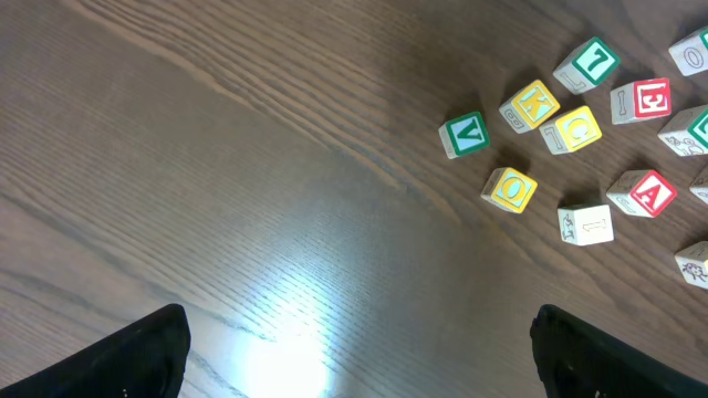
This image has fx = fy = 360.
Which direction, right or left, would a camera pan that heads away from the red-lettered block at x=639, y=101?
Left.
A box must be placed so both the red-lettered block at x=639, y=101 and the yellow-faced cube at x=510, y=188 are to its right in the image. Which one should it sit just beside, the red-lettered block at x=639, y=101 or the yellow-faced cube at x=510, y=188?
The yellow-faced cube.
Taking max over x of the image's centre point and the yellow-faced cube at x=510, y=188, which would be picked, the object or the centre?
The object.
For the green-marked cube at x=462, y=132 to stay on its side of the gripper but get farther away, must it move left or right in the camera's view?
Right.
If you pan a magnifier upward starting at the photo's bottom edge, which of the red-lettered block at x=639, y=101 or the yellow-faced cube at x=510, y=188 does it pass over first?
The yellow-faced cube.
